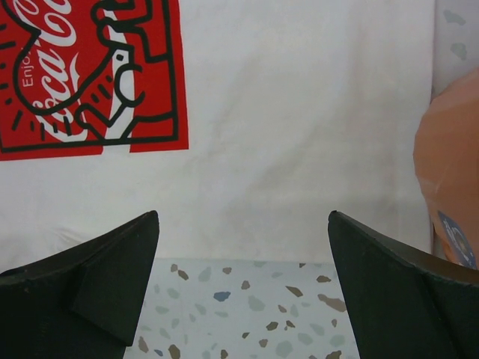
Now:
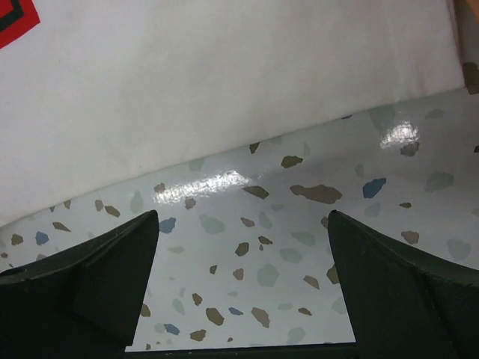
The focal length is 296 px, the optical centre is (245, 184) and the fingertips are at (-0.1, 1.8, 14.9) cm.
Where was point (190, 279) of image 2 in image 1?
[224, 338]
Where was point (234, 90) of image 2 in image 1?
[301, 229]
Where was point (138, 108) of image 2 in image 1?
[234, 218]
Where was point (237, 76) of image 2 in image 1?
[306, 222]
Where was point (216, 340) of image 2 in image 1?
out of view
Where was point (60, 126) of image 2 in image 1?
[171, 210]
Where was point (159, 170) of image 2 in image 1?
[231, 260]
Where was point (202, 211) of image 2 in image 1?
[252, 293]
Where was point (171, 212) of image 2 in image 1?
[228, 288]
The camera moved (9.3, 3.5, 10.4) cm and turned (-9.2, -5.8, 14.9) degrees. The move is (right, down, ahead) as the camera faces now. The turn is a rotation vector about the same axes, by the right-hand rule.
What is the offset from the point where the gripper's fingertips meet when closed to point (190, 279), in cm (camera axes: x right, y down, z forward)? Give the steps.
Match in image 1: (224, 338)
Lens distortion: small
Corrected for the turn = (224, 338) rotated by (9.2, 5.8, -14.9) degrees = (286, 279)
Shift in x = 286 - 190 = 96 px
Pixels from centre = 286 - 245 = 41 px
Depth = (focal length · move right - pixels from centre · move ahead) / shift = (296 · 9.3 - 41 · 10.4) / 96 = (2752.8 - 426.4) / 96 = 2326.4 / 96 = 24.2 cm
Right of the camera = (x - centre x) · depth / focal length = (190 - 245) · 24.2 / 296 = -4.5 cm
Down from the camera = (y - centre y) · depth / focal length = (279 - 184) · 24.2 / 296 = 7.8 cm
From the fingertips = (right, down, depth) - fingertips = (-4.5, 7.8, 24.2) - (-0.1, 1.8, 14.9) = (-4.4, 6.0, 9.3) cm
Would closing now pinch that exact spot? no
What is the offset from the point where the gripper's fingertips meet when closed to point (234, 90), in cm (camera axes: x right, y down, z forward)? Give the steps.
Match in image 1: (301, 229)
Lens distortion: small
Corrected for the turn = (301, 229) rotated by (9.2, 5.8, -14.9) degrees = (336, 162)
Shift in x = 336 - 234 = 102 px
Pixels from centre = 336 - 245 = 91 px
Depth = (focal length · move right - pixels from centre · move ahead) / shift = (296 · 9.3 - 91 · 10.4) / 102 = (2752.8 - 946.4) / 102 = 1806.4 / 102 = 17.7 cm
Right of the camera = (x - centre x) · depth / focal length = (234 - 245) · 17.7 / 296 = -0.7 cm
Down from the camera = (y - centre y) · depth / focal length = (90 - 184) · 17.7 / 296 = -5.6 cm
From the fingertips = (right, down, depth) - fingertips = (-0.7, -5.6, 17.7) - (-0.1, 1.8, 14.9) = (-0.6, -7.4, 2.8) cm
Would closing now pinch that exact spot? no
